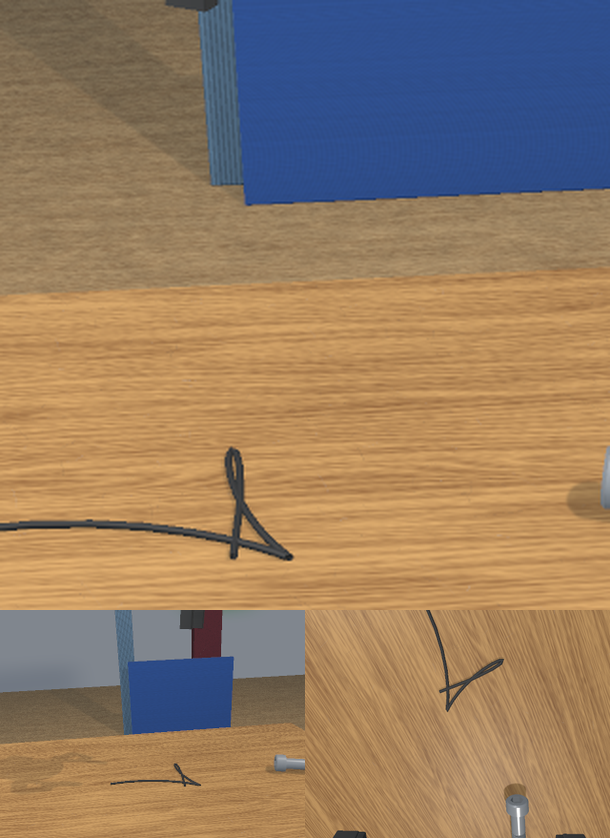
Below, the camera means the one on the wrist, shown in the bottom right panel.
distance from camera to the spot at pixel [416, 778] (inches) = 15.2
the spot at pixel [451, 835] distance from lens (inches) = 16.4
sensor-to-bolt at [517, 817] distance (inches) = 14.7
